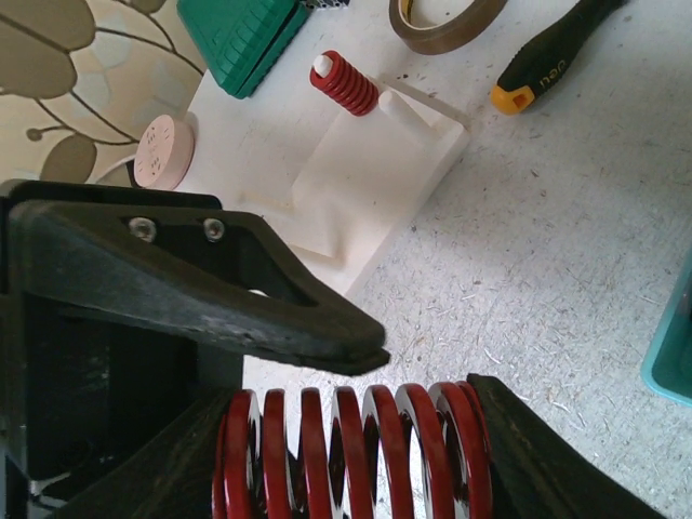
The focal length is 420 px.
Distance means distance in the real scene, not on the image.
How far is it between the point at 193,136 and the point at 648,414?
540 millimetres

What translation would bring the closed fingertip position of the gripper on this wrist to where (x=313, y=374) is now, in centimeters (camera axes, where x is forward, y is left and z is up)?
(24.4, 2.5, -6.2)

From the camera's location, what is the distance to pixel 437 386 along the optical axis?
83 millimetres

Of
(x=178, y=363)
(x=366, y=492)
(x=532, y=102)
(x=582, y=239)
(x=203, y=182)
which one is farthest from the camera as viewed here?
(x=203, y=182)

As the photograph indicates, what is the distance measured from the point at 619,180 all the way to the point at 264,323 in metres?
0.24

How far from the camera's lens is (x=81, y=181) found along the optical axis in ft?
2.08

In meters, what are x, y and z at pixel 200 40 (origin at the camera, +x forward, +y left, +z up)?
(0.508, 0.174, 0.265)

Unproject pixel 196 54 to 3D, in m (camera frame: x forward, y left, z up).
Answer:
(0.636, 0.224, 0.310)

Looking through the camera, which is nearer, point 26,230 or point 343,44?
point 26,230

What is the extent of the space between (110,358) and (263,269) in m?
0.05

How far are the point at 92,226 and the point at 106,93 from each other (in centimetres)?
61.9

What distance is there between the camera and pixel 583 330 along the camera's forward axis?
0.23 meters

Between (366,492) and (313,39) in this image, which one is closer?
(366,492)

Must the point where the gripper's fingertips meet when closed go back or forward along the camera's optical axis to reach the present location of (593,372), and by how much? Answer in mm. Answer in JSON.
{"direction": "forward", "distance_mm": 130}

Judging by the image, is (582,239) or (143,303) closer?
(143,303)

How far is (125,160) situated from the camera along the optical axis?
0.64 meters

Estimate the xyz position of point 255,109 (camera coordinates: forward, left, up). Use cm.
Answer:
(46.9, 9.8, 16.6)

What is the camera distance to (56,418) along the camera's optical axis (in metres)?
0.11

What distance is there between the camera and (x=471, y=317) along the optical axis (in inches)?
10.71

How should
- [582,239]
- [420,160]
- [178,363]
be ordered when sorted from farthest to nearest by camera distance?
[420,160], [582,239], [178,363]

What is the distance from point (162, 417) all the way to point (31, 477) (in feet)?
0.12

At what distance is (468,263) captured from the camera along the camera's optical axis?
0.28 metres

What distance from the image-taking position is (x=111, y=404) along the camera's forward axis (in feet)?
0.40

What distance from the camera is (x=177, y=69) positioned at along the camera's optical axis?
0.63 metres

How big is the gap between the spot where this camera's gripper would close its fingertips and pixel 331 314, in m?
0.02

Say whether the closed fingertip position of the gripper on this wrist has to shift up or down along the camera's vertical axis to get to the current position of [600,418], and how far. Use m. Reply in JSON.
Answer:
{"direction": "down", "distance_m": 0.052}

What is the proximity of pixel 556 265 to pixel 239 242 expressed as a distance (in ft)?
0.64
